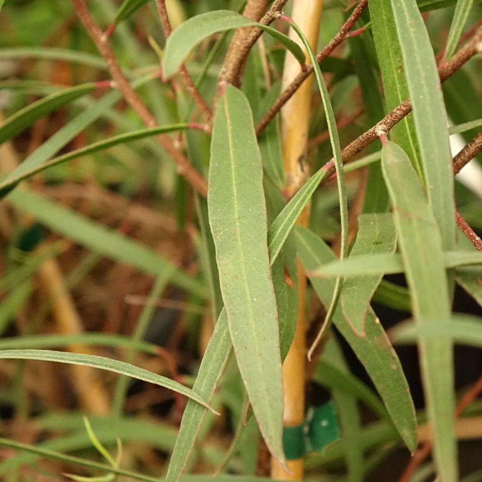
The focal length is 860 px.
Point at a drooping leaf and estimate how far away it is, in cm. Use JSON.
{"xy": [245, 262], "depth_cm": 23.2}
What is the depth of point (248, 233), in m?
0.235
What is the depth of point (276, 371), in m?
0.216
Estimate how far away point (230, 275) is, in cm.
23.0
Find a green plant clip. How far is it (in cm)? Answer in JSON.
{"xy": [311, 432], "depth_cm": 31.1}
